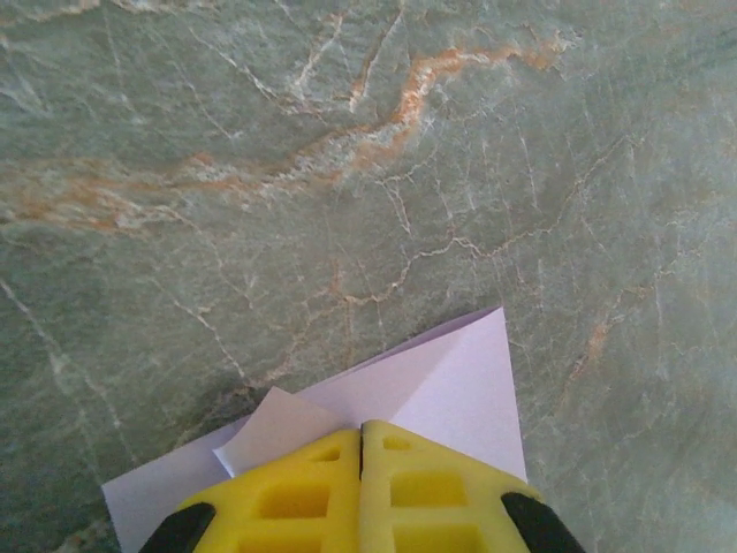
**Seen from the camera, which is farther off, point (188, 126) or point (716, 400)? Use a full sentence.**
Measured from the camera, the farther of point (188, 126) and point (716, 400) is point (716, 400).

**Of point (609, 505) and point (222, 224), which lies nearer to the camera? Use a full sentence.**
Comparing how far point (609, 505) and point (222, 224) are from the camera, the nearer is point (222, 224).

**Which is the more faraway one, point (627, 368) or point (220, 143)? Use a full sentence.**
In this photo, of point (627, 368) and point (220, 143), the more distant one is point (627, 368).

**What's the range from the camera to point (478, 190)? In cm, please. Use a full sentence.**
Seen from the camera, point (478, 190) lies at a depth of 12.3 centimetres.

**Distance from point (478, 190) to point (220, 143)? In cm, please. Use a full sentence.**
Taking depth into account, point (220, 143) and point (478, 190) are 7.2 centimetres apart.

